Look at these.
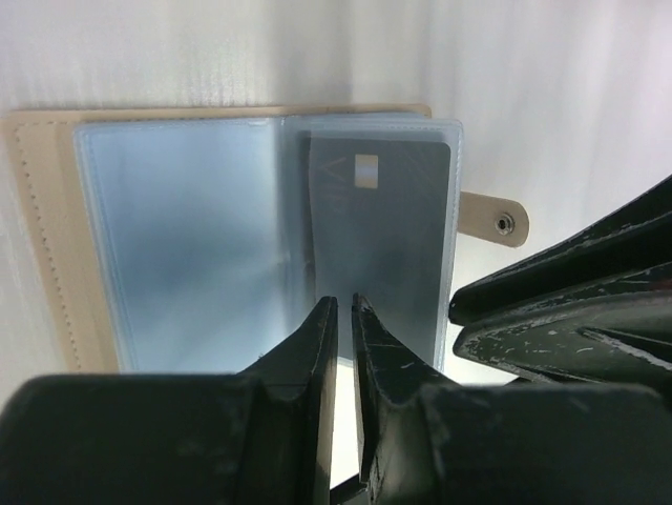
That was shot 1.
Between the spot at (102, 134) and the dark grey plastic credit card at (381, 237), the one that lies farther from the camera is the dark grey plastic credit card at (381, 237).
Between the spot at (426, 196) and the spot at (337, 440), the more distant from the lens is the spot at (337, 440).
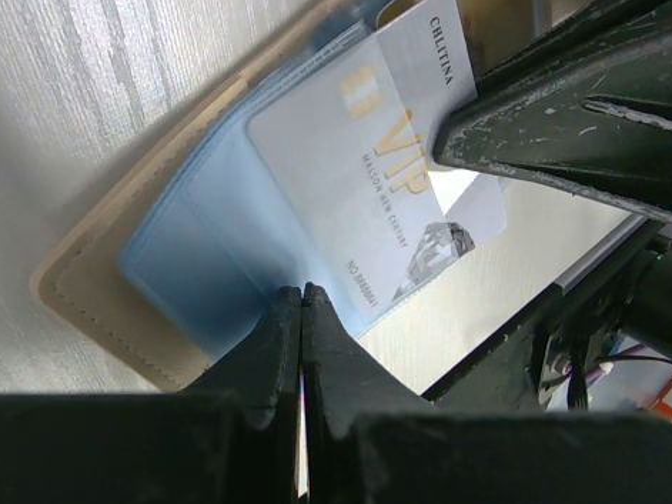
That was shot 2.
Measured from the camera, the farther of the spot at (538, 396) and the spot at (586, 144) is the spot at (538, 396).
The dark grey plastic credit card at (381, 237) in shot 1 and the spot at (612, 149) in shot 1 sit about 28 cm from each other.
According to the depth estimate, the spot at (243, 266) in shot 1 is 15 cm from the camera.
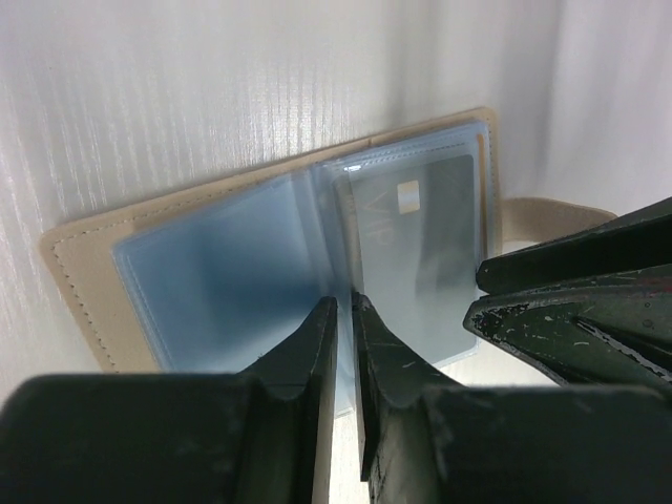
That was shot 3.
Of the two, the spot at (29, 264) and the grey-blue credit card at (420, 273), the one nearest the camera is the spot at (29, 264).
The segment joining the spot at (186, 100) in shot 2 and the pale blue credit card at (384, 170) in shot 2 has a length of 6 cm.
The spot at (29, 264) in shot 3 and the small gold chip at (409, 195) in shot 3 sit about 12 cm from each other.
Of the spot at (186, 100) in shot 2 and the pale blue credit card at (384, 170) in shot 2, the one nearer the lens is the spot at (186, 100) in shot 2.
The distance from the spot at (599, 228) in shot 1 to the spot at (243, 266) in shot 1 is 12 cm.
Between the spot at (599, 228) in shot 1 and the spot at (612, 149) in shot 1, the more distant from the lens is the spot at (612, 149) in shot 1.
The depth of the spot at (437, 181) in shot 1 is 13 cm.
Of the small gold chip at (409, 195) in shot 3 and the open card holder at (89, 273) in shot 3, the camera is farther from the small gold chip.
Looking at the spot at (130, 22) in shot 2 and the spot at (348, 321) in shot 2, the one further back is the spot at (348, 321) in shot 2.
